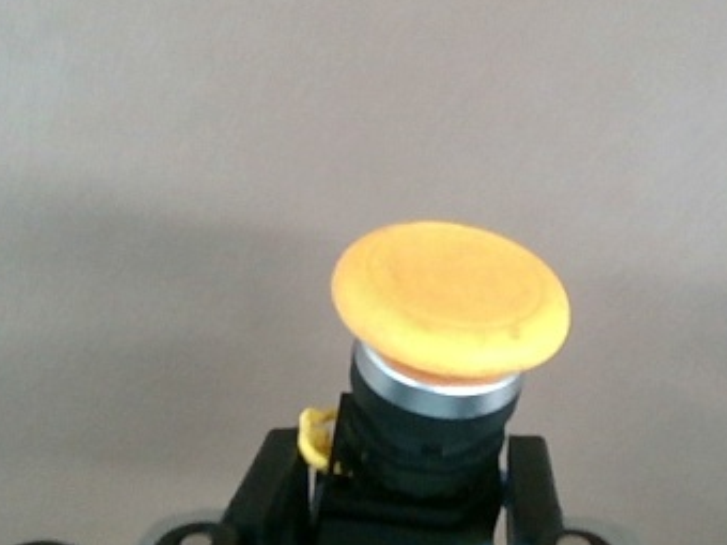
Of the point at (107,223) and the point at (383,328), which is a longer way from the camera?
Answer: the point at (107,223)
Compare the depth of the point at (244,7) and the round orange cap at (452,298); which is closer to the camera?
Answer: the round orange cap at (452,298)
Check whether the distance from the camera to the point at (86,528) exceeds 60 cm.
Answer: no
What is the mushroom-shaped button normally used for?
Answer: pressing to control a machine
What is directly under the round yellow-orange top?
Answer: a silver ring
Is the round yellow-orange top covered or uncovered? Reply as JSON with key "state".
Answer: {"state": "uncovered"}
